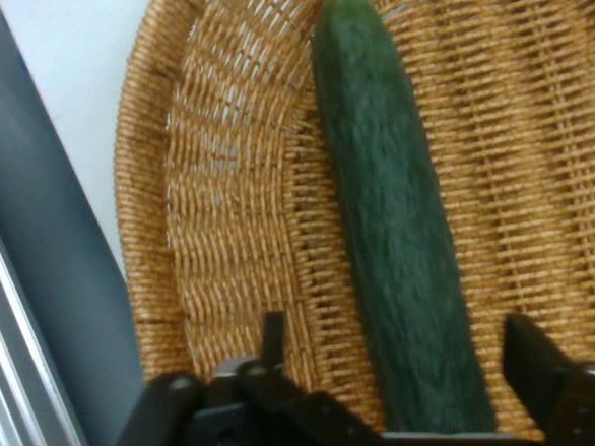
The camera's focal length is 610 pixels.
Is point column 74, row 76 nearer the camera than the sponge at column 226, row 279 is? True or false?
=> not in this picture
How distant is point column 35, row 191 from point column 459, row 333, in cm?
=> 46.2 cm
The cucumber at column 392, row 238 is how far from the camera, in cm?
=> 22.2 cm
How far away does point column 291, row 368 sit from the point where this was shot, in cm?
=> 27.9 cm
